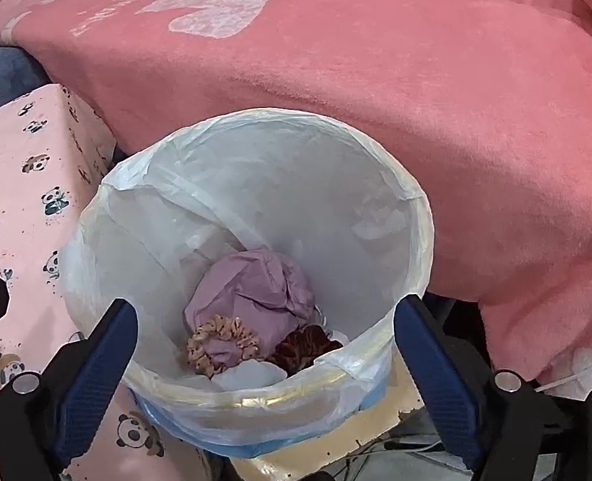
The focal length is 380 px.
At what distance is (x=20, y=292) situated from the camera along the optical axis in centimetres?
23.8

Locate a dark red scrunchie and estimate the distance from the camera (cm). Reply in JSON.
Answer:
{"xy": [304, 345], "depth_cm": 37.8}

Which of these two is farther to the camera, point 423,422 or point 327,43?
point 423,422

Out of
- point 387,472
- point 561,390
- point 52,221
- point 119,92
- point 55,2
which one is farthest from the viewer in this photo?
point 387,472

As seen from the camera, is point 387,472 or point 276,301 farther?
point 387,472

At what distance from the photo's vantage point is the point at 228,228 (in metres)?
0.389

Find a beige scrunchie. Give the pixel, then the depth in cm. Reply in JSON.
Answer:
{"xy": [217, 342], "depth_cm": 37.1}

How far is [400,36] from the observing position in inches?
13.56

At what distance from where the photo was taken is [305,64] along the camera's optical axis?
321 mm

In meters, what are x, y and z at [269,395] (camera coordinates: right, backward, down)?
(-0.012, -0.181, 0.078)

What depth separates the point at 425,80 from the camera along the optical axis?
0.298m

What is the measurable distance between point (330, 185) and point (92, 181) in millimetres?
266

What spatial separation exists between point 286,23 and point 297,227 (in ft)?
0.747

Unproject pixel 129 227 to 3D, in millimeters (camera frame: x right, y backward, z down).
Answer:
(-136, -295, -9)

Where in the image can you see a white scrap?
(251, 376)

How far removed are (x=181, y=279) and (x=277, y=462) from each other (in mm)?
230

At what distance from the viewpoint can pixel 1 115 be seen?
41.2 cm

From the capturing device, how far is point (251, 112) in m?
0.318

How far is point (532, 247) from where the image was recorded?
0.279 metres

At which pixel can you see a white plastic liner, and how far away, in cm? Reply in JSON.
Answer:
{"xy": [413, 224], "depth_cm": 24.4}

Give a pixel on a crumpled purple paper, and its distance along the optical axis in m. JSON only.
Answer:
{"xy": [245, 292], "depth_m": 0.402}

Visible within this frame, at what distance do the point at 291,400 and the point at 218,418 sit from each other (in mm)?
41
